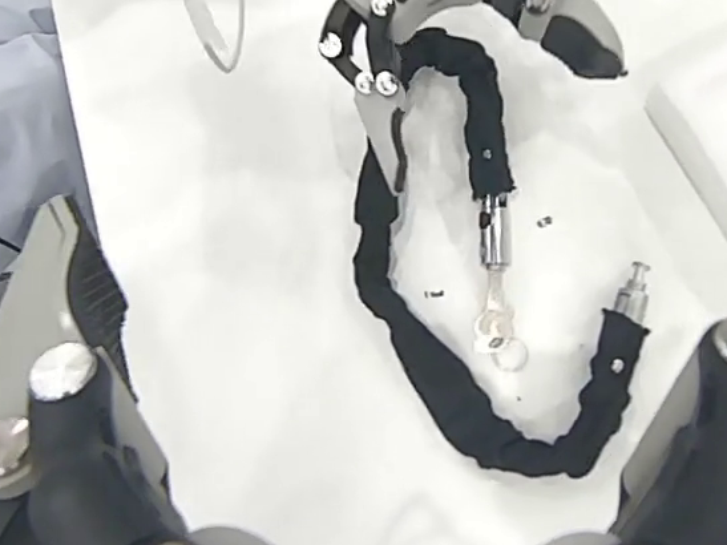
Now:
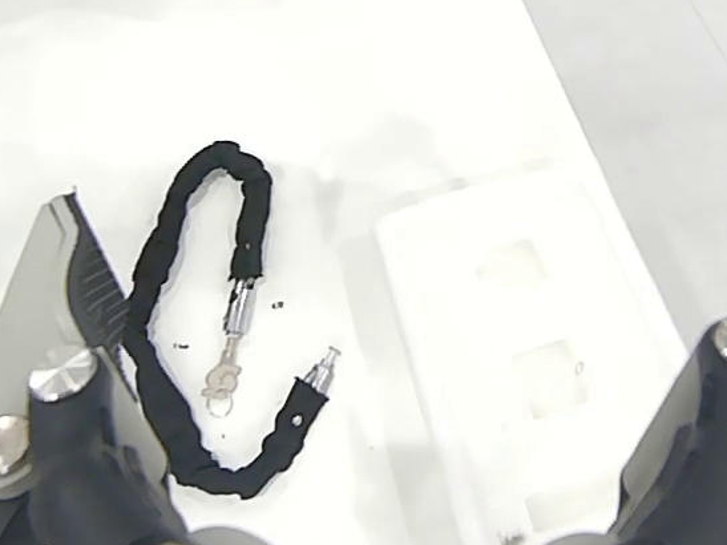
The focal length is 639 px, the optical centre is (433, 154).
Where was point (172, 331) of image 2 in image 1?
[418, 277]
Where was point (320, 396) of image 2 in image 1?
[639, 329]
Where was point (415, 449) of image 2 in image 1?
out of view
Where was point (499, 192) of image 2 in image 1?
out of view
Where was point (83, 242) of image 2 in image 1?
on the gripper
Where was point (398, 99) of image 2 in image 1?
out of view
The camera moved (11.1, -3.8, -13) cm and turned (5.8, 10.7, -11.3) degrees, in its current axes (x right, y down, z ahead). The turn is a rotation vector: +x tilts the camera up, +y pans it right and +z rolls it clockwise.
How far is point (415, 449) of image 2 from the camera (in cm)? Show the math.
Match in image 1: out of view, so can't triangulate
Depth ≈ 47.5 cm
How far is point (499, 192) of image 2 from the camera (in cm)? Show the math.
Match in image 1: out of view, so can't triangulate
Depth ≈ 53.5 cm
